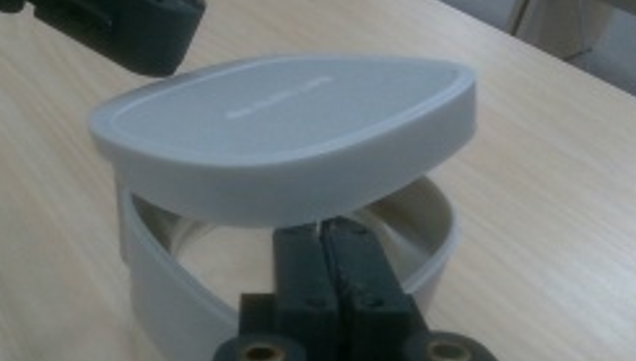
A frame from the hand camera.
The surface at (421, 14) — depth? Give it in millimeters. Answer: Close to 522 millimeters.
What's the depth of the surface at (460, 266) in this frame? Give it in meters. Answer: Maybe 0.281 meters.
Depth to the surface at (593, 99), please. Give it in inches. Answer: 17.4 inches, roughly.
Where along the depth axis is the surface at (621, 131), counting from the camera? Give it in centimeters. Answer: Close to 41.0 centimeters.
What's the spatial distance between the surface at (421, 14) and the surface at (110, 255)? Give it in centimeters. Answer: About 37.5 centimeters, straight-line.
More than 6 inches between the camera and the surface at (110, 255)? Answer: yep
